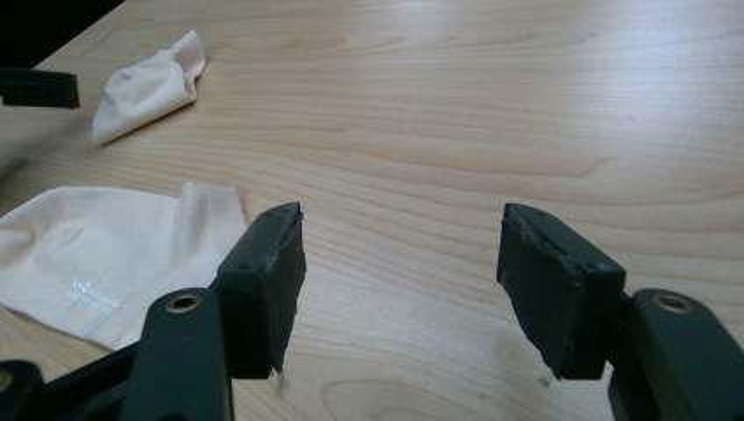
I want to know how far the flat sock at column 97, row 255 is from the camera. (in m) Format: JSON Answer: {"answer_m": 0.213}
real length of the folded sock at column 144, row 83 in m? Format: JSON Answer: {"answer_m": 0.100}
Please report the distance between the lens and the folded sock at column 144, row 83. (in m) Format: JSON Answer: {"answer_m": 0.286}
